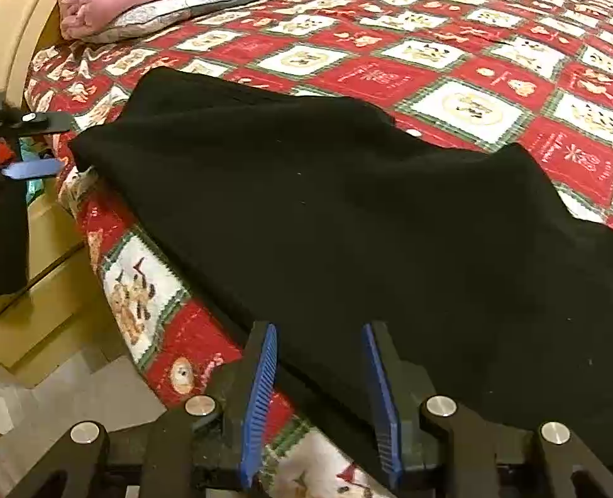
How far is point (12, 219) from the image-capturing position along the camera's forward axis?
1.930 feet

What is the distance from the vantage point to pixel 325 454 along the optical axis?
15.4cm

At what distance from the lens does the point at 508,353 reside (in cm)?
15.2

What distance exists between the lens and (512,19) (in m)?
0.479

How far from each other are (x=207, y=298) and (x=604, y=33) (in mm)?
809

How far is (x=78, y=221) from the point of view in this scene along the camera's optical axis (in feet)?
1.031

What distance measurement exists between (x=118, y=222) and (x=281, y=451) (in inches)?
8.42

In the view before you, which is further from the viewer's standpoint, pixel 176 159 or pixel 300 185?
pixel 176 159

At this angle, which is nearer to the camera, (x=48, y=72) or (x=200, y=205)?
(x=200, y=205)

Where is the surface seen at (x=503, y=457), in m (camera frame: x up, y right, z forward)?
(-0.042, 0.039, 0.062)

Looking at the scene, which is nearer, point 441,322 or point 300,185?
point 441,322

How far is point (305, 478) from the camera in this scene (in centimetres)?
15.2

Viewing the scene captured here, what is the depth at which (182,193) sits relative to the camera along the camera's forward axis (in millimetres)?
256

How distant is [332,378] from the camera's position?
166 millimetres

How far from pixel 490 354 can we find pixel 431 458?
0.107 metres

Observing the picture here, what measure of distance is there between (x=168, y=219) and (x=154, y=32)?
0.549 metres

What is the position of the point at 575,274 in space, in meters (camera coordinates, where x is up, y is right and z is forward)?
(-0.015, 0.138, 0.163)

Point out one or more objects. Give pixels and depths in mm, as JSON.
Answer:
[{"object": "red-and-white patterned woven bedspread", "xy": [595, 102], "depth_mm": 302}, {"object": "black pants", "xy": [375, 227], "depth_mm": 212}]
